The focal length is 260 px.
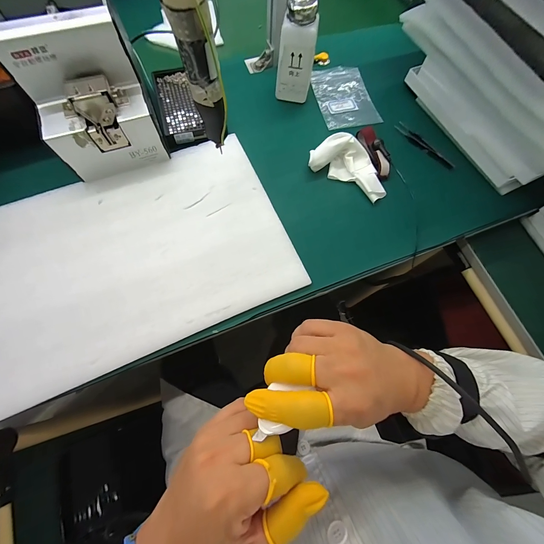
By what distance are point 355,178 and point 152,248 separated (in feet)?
1.000

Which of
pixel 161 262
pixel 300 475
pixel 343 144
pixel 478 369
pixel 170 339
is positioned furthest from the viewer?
pixel 343 144

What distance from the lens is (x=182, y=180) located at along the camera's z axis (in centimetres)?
36.7

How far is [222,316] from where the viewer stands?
0.308m

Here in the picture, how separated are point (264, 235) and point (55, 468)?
87.1 cm

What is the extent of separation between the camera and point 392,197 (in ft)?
1.222

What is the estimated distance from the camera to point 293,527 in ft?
0.538

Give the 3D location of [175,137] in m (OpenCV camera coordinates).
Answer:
(-0.143, -0.199, 0.378)

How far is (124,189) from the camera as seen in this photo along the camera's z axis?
36.1 cm

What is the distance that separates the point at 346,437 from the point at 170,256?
372 mm

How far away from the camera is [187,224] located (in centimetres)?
34.5

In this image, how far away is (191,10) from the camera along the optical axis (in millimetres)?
188

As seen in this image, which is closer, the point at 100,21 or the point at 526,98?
the point at 100,21

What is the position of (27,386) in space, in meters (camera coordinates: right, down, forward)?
(-0.266, 0.125, 0.278)

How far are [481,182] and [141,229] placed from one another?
51.3 cm

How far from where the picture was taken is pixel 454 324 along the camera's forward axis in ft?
2.256

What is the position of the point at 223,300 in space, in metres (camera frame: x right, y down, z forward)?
(-0.060, 0.035, 0.312)

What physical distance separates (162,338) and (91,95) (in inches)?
11.26

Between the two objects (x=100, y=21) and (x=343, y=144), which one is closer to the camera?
(x=100, y=21)

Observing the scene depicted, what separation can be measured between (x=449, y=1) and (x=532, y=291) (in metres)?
0.458

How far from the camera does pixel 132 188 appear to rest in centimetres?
36.1

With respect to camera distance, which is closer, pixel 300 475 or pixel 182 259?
pixel 300 475

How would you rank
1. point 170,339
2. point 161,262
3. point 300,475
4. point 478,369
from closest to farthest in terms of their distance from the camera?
point 300,475, point 478,369, point 170,339, point 161,262
